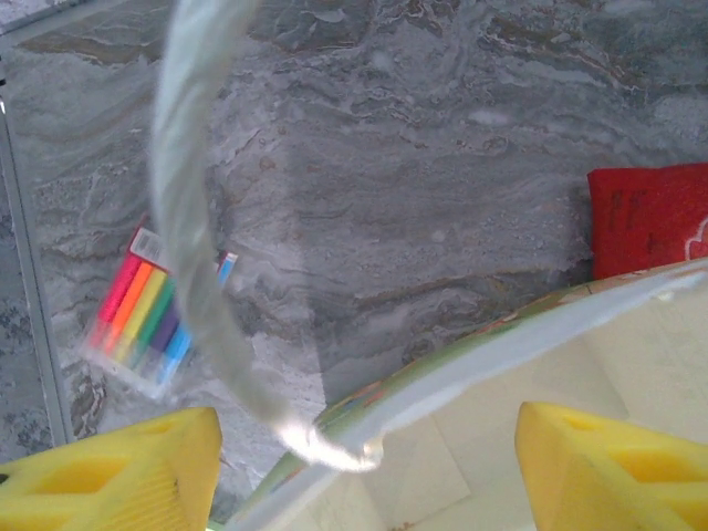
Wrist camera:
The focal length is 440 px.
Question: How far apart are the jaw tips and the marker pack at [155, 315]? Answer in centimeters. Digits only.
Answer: 32

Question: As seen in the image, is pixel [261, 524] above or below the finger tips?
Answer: below

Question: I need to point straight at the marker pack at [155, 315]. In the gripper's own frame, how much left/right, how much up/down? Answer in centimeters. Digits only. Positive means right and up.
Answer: [-17, -12]

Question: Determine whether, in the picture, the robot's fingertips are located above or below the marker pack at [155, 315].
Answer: below

